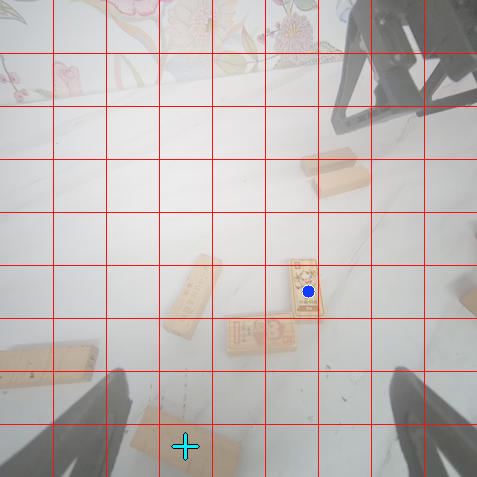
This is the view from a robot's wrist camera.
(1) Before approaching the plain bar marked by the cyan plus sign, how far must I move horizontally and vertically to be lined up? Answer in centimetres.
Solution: left 5.1 cm, then down 12.4 cm
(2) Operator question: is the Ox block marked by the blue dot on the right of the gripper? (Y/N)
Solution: Y
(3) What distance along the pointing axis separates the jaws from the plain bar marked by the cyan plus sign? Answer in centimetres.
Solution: 4.5 cm
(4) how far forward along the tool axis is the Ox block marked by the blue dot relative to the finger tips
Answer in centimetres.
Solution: 14.5 cm
